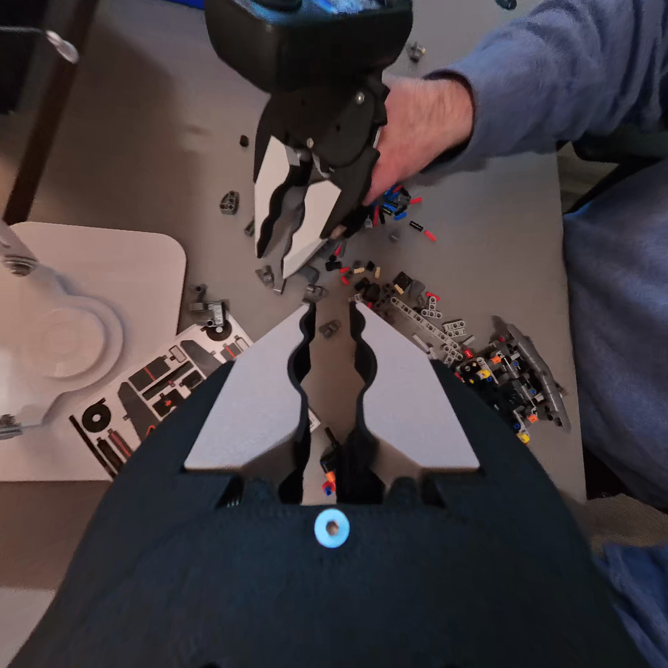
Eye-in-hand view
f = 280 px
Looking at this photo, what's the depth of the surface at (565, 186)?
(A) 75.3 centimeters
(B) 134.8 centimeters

B

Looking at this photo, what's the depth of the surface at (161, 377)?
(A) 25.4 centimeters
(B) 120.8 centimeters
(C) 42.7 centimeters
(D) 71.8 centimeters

A

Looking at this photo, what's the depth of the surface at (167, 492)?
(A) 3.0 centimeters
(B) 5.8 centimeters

B

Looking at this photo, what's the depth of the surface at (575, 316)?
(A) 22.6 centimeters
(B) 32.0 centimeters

B

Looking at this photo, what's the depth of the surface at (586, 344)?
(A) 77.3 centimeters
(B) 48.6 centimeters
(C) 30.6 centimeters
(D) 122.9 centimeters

C

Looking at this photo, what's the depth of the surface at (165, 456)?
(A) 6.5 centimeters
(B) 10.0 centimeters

A

